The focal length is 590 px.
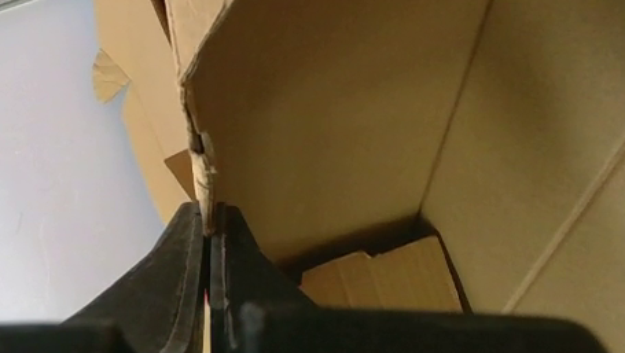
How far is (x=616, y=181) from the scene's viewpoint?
0.16m

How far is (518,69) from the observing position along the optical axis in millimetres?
175

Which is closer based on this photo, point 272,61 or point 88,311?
point 88,311

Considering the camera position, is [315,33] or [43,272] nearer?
[315,33]

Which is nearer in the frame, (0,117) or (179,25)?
(179,25)

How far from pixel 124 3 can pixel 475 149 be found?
16.82 inches

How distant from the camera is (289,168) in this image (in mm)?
190

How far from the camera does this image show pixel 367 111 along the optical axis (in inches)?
7.49

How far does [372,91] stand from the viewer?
0.606 feet

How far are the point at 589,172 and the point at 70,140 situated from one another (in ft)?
2.11

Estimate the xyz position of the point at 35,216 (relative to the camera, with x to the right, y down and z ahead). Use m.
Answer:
(-0.334, 0.049, 0.668)

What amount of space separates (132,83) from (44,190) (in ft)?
0.56

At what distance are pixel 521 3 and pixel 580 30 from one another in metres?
0.02

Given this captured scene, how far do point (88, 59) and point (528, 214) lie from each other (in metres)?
0.64

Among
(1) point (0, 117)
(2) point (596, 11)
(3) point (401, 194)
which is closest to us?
(2) point (596, 11)

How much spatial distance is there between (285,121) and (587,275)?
0.10m

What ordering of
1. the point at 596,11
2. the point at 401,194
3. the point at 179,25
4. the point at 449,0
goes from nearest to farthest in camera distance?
the point at 179,25 → the point at 596,11 → the point at 449,0 → the point at 401,194

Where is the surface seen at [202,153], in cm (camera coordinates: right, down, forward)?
(-2.2, -0.5, 11.8)

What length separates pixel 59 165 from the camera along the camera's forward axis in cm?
68.4

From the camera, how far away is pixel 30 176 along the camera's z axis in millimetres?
671

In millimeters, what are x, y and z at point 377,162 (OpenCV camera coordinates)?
(21, -5, 209)

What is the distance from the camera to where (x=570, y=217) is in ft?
0.59

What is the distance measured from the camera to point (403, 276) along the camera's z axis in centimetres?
23.3
